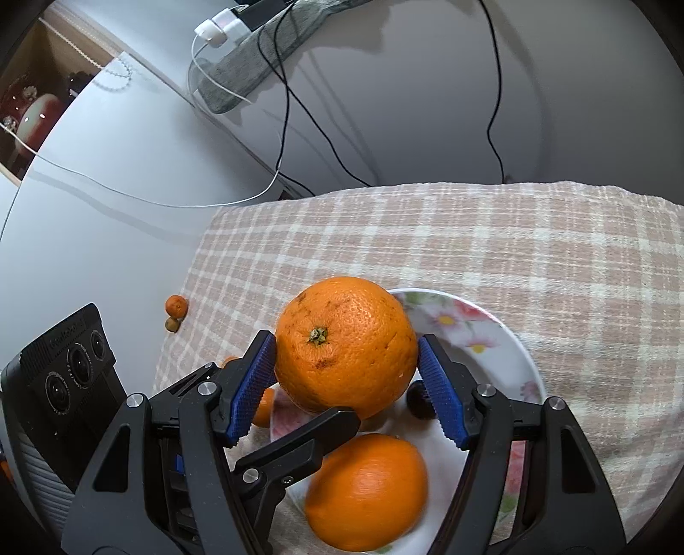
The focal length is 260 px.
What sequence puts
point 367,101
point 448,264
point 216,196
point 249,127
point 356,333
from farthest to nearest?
point 216,196, point 249,127, point 367,101, point 448,264, point 356,333

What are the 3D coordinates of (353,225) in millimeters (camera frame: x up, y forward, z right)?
(42, 253, 10)

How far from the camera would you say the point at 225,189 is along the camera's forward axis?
491 mm

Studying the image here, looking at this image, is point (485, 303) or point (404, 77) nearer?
point (485, 303)

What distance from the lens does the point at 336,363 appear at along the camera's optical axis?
0.101m

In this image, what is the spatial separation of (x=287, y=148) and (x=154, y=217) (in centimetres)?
28.7

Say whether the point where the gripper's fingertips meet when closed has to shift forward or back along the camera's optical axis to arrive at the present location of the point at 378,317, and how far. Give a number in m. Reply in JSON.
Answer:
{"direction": "back", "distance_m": 0.022}

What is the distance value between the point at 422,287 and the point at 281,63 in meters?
0.337

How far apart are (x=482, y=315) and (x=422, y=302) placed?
3.8 cm

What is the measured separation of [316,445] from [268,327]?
0.606 feet

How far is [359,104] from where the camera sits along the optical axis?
325 mm

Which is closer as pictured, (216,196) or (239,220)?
(239,220)

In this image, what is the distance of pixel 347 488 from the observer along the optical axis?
3.62 inches

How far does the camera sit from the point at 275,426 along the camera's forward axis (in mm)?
166

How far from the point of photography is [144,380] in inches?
14.39

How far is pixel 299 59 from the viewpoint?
267mm

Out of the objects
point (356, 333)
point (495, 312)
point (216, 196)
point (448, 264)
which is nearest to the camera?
point (356, 333)

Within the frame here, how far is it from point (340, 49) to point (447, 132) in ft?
0.607

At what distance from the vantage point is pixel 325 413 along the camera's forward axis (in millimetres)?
93

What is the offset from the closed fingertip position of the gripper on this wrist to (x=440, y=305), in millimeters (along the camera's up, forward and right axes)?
(16, 15, 55)

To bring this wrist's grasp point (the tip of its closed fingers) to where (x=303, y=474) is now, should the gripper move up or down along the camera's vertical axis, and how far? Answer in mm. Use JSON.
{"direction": "down", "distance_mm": 42}

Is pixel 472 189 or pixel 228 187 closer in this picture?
pixel 472 189

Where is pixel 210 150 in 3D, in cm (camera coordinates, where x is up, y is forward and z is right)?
(24.1, 44.5, -26.8)

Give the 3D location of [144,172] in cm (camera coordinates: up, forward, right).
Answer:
(17.2, 34.5, -35.3)

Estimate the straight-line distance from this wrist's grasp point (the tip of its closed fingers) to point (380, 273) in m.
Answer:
0.095

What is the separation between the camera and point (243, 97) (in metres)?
0.347

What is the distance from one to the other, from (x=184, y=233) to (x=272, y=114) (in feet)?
0.895
